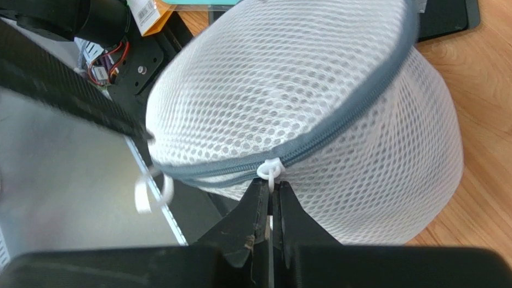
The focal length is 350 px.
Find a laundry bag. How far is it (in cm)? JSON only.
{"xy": [291, 88], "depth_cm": 13.9}
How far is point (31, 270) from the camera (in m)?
0.033
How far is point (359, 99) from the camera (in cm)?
13.0
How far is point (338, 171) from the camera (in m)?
0.149
